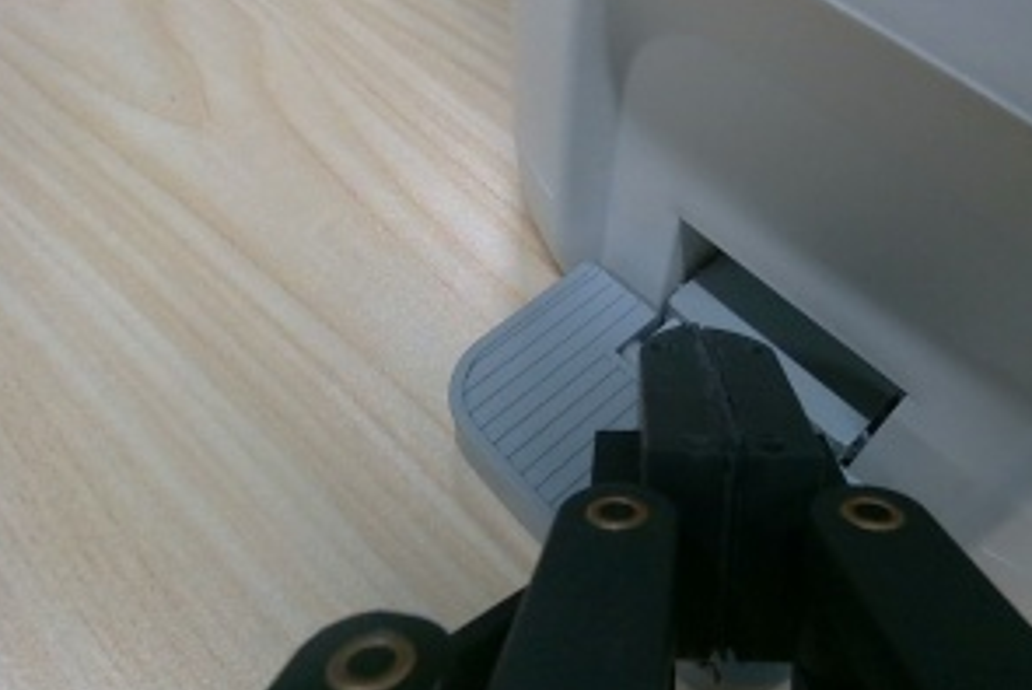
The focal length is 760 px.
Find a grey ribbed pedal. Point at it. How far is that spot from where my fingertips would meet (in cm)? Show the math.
Where the fingertips would meet: pixel (691, 401), depth ≈ 11.2 cm
Grey ribbed pedal: pixel (543, 387), depth ≈ 11.3 cm
Forward = object depth − fingertip depth = 11.3 − 11.2 = 0.1 cm
Right of the fingertips ≈ -2.2 cm
Down from the fingertips ≈ -0.2 cm
Straight-line distance = √(forward² + right² + down²) = √(0.1² + (-2.2)² + (-0.2)²) = 2.2 cm
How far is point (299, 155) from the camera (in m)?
0.153
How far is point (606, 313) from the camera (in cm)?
12.2
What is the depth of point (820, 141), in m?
0.079
